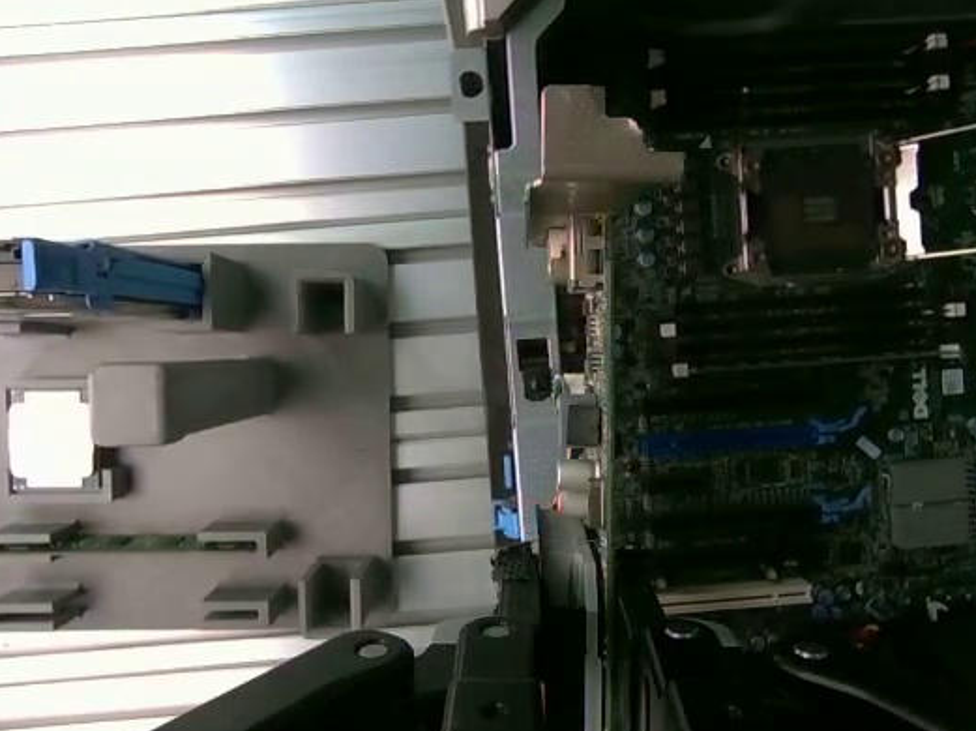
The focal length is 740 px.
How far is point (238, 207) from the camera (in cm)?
39.8
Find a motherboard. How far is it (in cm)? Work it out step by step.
Location: (840, 364)
Endpoints: (829, 134), (853, 619)
Size in the image = sqrt((853 - 829)^2 + (619 - 134)^2) = 486 px
Physical size ≈ 25.5 cm
Depth = focal length * physical size / size in the image = 740 * 25.5 / 486 = 38.8 cm
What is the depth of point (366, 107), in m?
0.40
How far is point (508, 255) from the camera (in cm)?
23.3
